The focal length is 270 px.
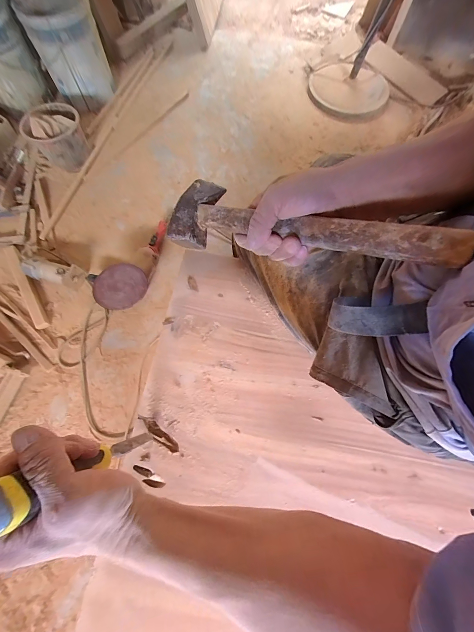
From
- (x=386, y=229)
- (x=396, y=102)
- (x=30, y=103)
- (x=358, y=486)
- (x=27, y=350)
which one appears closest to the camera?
(x=386, y=229)

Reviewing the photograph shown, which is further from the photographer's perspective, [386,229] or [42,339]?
[42,339]

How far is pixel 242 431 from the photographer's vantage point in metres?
0.42

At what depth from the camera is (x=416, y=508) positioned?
0.40 meters

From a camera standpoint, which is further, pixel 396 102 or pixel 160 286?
pixel 396 102

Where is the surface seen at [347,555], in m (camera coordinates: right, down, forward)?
(0.080, 0.174, 0.195)

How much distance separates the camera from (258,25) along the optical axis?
1658 mm

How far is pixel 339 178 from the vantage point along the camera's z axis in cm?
27.9

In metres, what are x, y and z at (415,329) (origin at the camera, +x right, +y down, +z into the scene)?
(0.179, 0.014, 0.270)

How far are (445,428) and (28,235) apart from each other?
1.44 m

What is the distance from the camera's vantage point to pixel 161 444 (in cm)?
41.5

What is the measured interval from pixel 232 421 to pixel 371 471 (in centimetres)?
22.3

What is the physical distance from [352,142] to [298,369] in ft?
4.67

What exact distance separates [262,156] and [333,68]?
67.5 centimetres

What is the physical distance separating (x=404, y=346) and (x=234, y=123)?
1.53m

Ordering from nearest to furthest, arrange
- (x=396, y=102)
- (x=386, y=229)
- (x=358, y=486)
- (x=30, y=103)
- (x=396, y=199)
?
(x=386, y=229) → (x=396, y=199) → (x=358, y=486) → (x=30, y=103) → (x=396, y=102)

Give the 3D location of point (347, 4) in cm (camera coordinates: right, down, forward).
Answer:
(74.5, -209.3, 181.1)

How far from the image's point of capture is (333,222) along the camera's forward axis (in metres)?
0.28

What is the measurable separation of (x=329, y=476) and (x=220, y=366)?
235 mm

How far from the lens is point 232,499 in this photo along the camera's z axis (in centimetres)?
38.9

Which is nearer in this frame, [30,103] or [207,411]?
[207,411]

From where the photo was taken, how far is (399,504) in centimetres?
39.7

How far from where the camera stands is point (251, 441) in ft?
1.37
